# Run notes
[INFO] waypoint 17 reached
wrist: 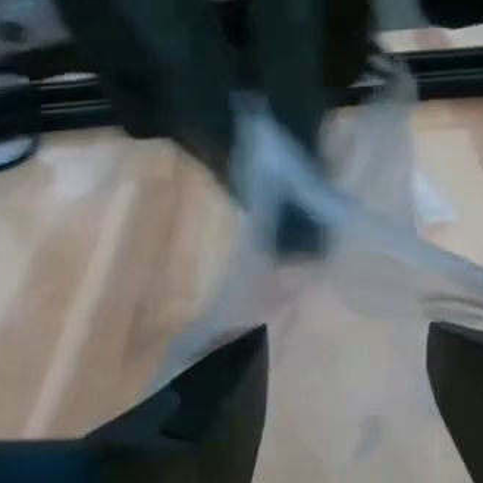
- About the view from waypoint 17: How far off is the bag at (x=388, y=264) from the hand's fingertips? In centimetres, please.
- Around 21.9 cm
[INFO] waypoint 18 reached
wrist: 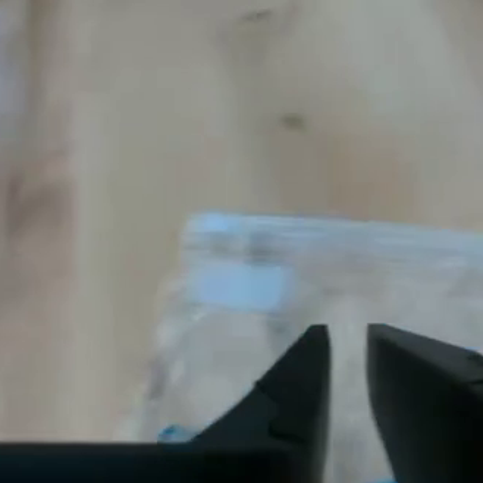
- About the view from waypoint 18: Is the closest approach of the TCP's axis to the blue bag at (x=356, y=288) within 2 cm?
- No
